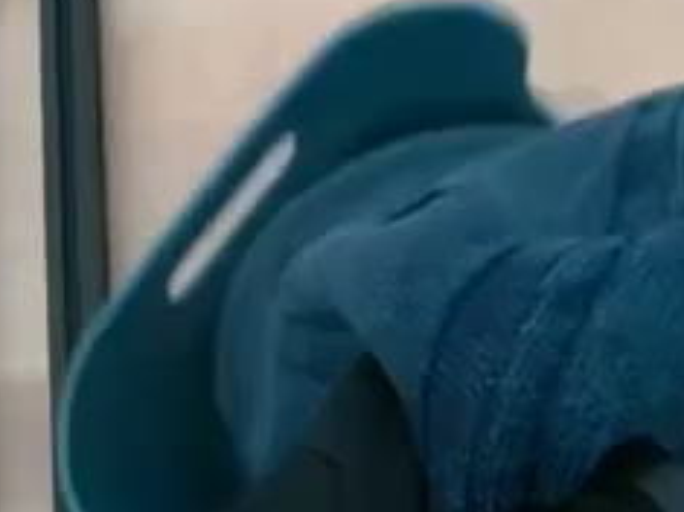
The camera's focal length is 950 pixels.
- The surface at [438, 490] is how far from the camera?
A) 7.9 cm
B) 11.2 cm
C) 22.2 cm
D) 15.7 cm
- A) 7.9 cm
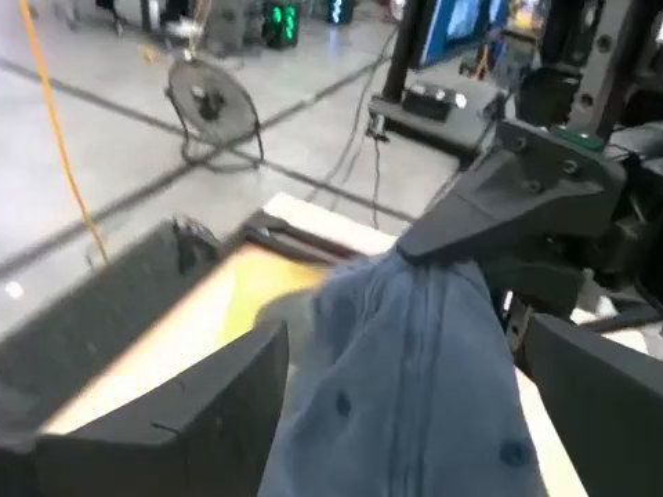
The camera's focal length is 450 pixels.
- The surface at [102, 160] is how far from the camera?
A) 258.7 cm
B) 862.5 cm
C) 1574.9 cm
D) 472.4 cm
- A) 258.7 cm
